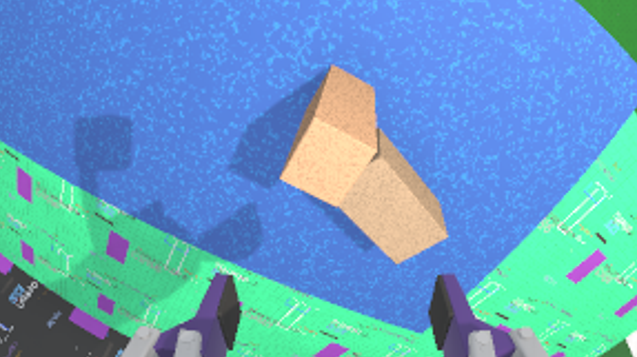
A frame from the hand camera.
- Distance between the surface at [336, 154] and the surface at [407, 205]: 111 millimetres
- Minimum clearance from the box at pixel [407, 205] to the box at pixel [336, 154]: 15 millimetres
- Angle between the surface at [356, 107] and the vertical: 0°
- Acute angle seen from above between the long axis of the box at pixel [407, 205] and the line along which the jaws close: 49°
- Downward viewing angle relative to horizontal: 57°
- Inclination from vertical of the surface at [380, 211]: 90°
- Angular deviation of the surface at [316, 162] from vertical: 90°
